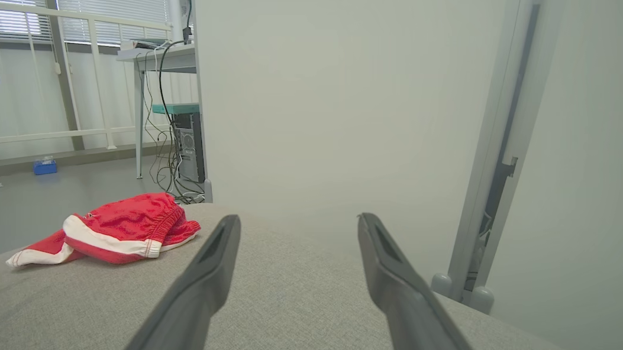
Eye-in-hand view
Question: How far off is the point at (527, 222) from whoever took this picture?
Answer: Approx. 49.8 centimetres.

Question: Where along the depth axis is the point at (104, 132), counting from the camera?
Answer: Approx. 239.5 centimetres.

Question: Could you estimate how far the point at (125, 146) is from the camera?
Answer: Approx. 253.7 centimetres.

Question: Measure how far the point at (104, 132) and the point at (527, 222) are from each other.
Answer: Approx. 287.8 centimetres.

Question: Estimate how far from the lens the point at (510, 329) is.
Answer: Approx. 30.0 centimetres.

